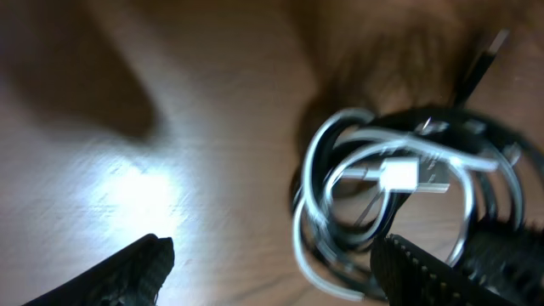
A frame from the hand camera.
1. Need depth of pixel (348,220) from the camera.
19.8 cm.
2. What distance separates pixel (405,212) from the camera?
22.6 cm.
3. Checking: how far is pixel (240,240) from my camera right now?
16.3 cm.
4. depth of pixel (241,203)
15.1 cm.
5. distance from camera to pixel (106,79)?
9.9 cm.
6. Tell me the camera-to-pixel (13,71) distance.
8.8 cm.
